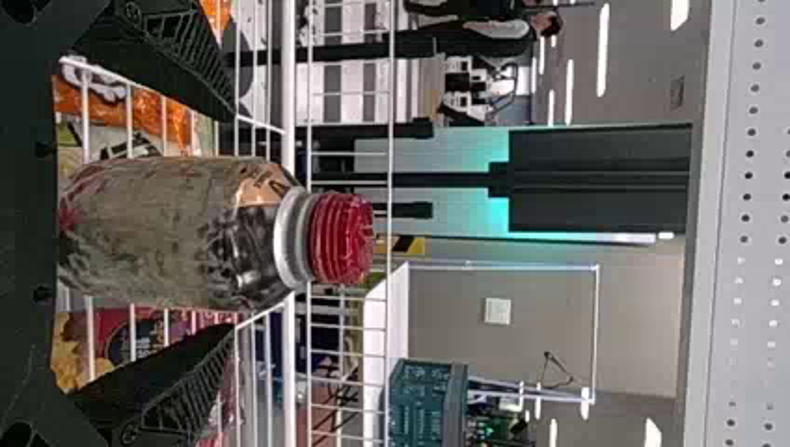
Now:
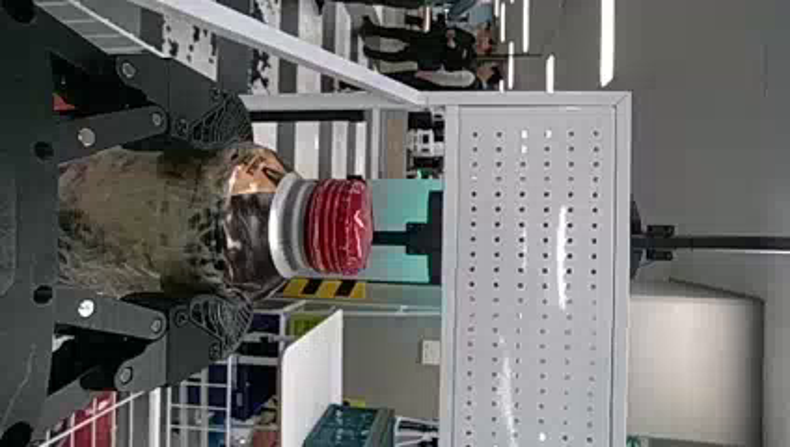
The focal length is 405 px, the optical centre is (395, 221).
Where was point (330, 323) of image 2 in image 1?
[397, 276]
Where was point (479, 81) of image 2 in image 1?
[534, 31]
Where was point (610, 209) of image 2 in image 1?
out of view
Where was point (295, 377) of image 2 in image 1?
[373, 326]
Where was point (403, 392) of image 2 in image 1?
[464, 351]
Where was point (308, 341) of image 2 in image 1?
[383, 291]
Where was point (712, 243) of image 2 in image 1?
out of view
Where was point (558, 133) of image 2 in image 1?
out of view
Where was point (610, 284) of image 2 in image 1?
out of view
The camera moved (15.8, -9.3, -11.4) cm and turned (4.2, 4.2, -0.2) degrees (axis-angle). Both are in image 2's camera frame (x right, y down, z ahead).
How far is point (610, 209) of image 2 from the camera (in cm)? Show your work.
In image 1: out of view, so can't triangulate
Depth: about 41.5 cm
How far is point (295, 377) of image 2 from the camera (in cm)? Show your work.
In image 1: (373, 326)
Lens distortion: small
With the camera's turn undone = (373, 326) rotated by (-4.2, -4.2, 0.2) degrees = (342, 359)
Disparity in x = 342 - 295 = 47 px
Pixels from centre = 342 - 395 = -53 px
Depth = (focal length * move right - pixels from centre * move ahead) / disparity = (405 * 15.8 - (-53) * (-11.4)) / 47 = (6399 - 604.2) / 47 = 5794.8 / 47 = 123.3 cm
